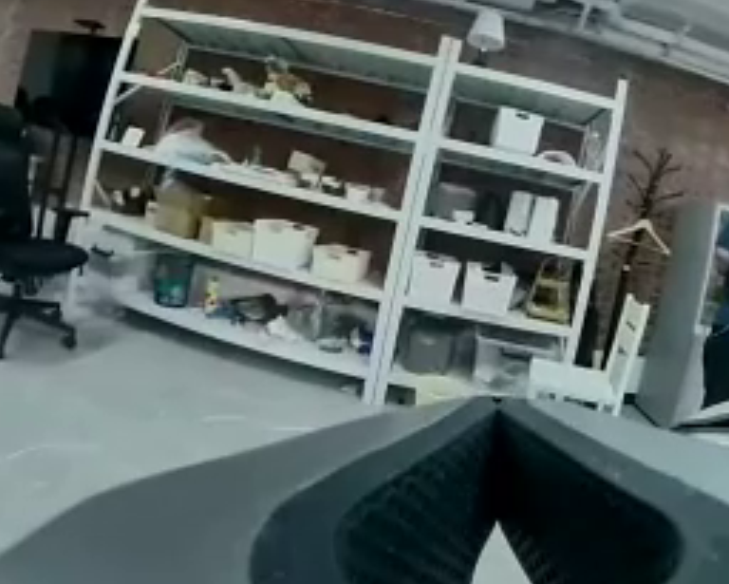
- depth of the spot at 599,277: 2.45 m
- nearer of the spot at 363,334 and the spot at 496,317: The spot at 496,317
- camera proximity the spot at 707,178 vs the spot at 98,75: The spot at 707,178
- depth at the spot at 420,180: 2.11 m
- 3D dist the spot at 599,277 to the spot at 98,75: 3.63 m
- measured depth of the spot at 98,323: 2.51 m
